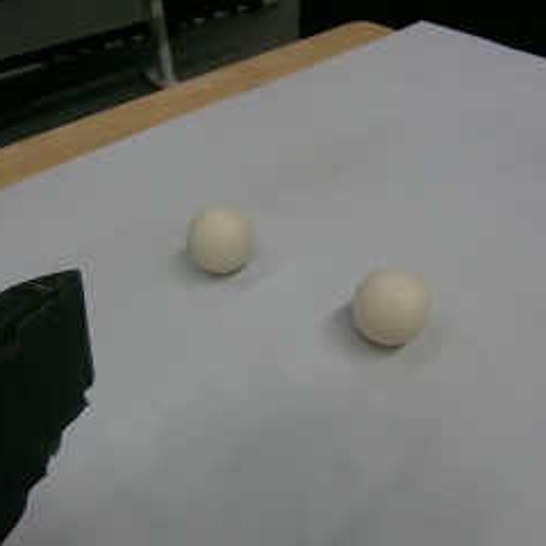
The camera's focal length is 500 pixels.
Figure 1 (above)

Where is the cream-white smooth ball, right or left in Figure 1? right
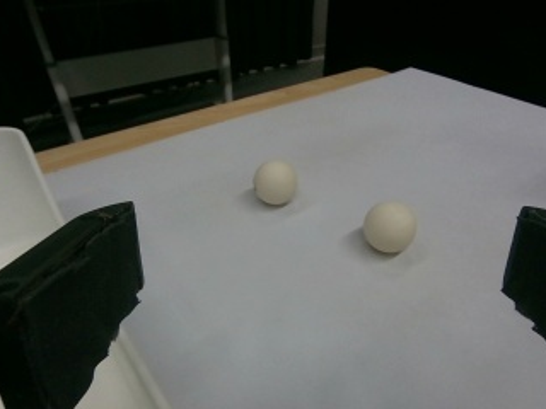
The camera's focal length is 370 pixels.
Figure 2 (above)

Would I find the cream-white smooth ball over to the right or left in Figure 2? right
